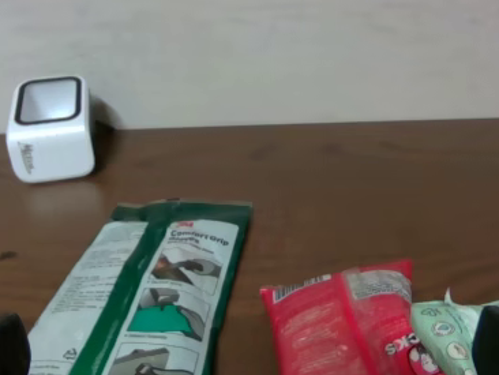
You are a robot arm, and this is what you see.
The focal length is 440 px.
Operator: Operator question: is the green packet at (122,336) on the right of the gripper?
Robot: No.
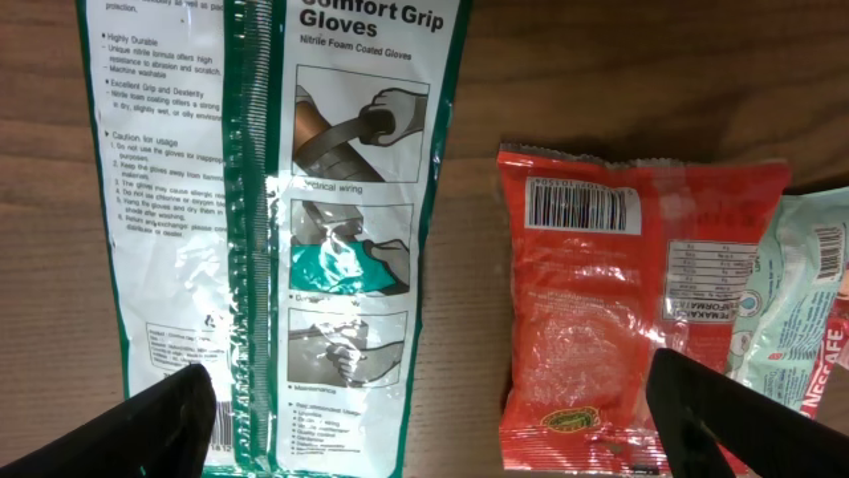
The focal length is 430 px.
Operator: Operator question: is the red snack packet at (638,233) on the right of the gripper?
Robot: Yes.
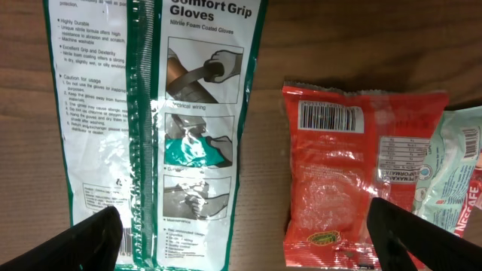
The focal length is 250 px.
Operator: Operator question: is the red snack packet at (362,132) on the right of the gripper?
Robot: Yes.
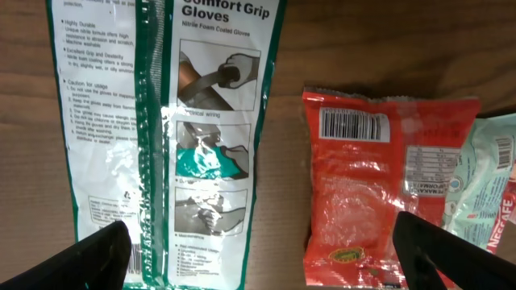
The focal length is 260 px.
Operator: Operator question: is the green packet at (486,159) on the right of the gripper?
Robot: Yes.
